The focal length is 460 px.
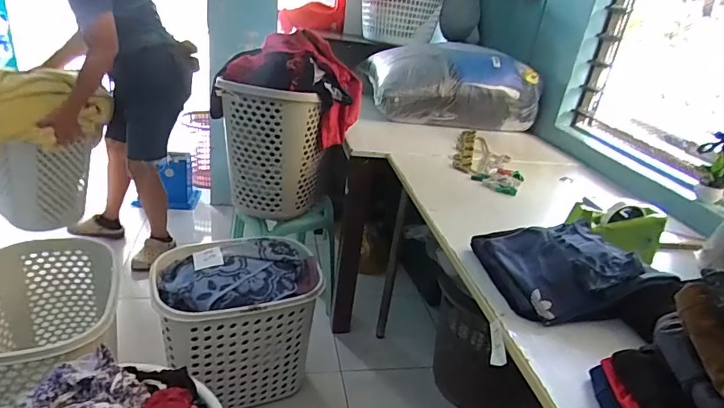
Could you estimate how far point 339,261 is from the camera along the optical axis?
1.559m

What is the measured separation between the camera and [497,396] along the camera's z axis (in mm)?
1231

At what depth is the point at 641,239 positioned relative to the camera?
880 millimetres

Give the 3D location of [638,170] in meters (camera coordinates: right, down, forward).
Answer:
(0.769, -0.093, 1.276)

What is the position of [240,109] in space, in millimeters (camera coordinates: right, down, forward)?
(-323, -252, 1223)

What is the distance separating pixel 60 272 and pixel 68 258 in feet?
0.138

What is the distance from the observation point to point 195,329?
1091 millimetres

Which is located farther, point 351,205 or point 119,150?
point 119,150

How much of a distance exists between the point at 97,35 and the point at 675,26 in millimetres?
1684

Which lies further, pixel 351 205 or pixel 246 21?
pixel 246 21

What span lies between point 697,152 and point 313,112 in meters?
0.974

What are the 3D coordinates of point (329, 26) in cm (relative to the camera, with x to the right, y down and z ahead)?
(-14.9, -80.9, 209.1)

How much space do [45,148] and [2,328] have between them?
1.800 feet

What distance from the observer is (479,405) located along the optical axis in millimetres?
1331

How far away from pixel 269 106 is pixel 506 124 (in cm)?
85.3

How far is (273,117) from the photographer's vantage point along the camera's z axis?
1215 millimetres

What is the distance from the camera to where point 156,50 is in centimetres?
153.7

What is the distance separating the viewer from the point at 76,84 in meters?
1.373

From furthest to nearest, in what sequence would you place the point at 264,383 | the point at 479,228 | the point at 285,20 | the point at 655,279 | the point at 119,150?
the point at 285,20
the point at 119,150
the point at 264,383
the point at 479,228
the point at 655,279

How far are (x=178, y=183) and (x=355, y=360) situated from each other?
1.245 m

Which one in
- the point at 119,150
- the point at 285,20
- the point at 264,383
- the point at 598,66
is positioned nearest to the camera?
the point at 264,383

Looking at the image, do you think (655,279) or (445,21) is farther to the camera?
(445,21)

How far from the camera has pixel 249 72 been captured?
1.207 metres
